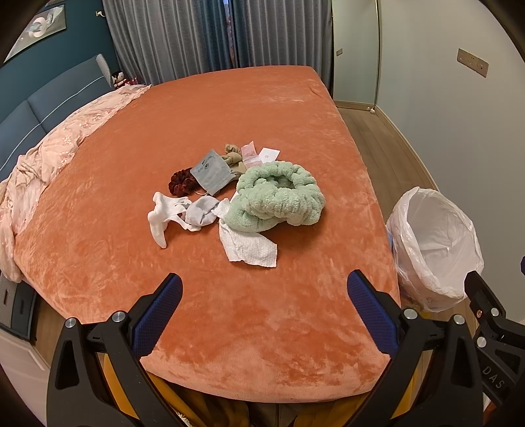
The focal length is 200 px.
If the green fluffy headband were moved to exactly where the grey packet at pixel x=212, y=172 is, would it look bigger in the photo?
no

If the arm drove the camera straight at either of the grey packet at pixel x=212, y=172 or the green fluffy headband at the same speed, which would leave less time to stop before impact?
the green fluffy headband

